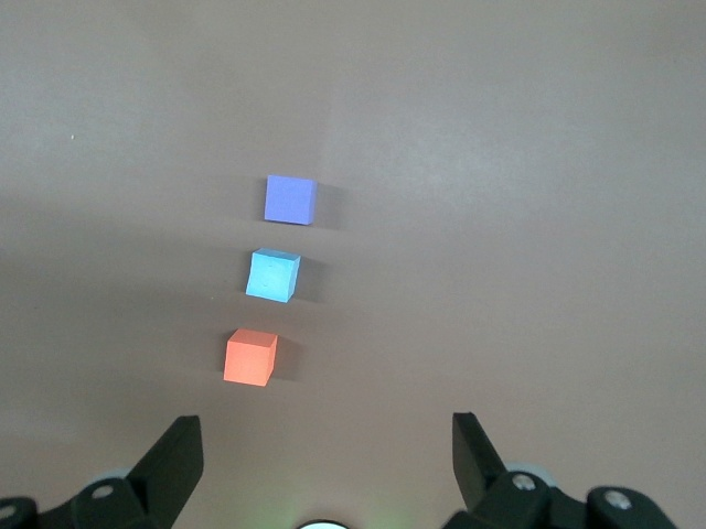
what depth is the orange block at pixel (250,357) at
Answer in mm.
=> 612 mm
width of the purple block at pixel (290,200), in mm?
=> 68 mm
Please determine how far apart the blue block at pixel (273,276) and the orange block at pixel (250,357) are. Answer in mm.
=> 125 mm
